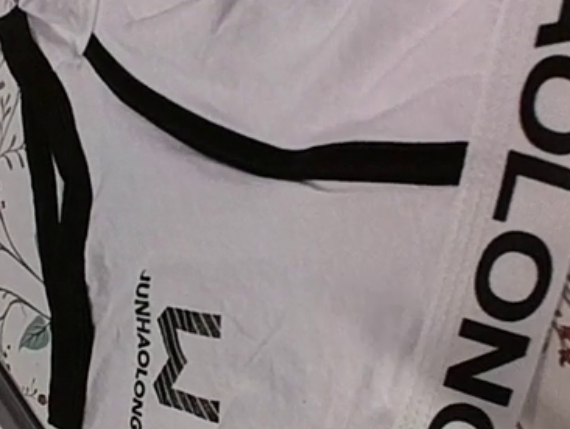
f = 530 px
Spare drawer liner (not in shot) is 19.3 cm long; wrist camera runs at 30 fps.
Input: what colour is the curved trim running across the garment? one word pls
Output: Black
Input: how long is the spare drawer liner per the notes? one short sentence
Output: The spare drawer liner is 19.3 cm long.
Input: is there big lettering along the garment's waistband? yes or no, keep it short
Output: Yes, large letters.
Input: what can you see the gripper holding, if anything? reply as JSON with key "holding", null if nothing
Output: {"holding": null}
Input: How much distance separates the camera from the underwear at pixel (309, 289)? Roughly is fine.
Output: 15 cm.
